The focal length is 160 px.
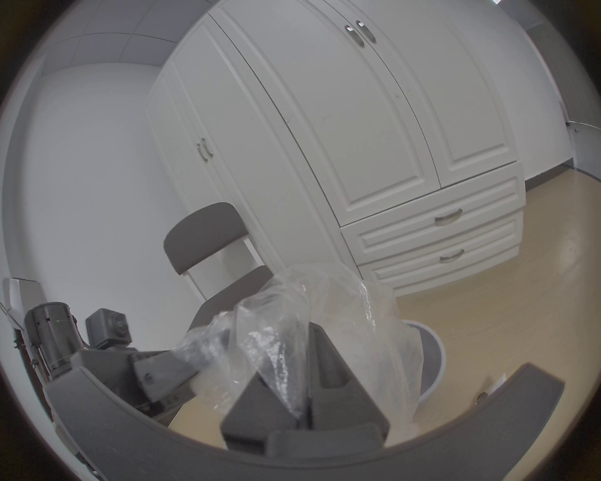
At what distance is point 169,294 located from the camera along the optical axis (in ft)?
2.692

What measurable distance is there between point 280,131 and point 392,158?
0.402 metres

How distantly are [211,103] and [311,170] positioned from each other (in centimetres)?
56.8

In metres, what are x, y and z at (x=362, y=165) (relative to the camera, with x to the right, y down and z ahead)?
(0.209, -0.253, 0.497)

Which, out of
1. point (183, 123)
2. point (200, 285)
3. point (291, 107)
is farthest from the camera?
point (200, 285)

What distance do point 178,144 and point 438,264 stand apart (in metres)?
1.407

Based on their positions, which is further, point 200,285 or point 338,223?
point 200,285

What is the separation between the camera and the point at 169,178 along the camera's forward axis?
819 millimetres

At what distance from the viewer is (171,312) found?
0.787 m

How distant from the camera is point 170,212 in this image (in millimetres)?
965

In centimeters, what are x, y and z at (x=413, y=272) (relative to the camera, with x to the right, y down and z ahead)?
(48.4, 13.5, 60.2)

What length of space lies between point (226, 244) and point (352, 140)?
0.650 meters

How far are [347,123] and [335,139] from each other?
6.6 cm

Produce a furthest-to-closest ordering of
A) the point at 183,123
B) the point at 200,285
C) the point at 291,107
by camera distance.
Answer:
the point at 200,285 > the point at 183,123 > the point at 291,107

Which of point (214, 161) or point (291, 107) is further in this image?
point (214, 161)

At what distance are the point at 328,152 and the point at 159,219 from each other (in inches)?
44.72

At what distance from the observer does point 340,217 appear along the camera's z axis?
607mm

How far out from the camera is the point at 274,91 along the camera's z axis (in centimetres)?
45.5

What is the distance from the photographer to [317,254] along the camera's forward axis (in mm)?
716

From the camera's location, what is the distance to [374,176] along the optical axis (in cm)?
49.9

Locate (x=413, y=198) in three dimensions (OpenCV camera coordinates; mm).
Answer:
(391, -147, 484)

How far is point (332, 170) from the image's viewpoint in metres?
0.536

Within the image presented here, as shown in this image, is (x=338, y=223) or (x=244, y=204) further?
(x=244, y=204)
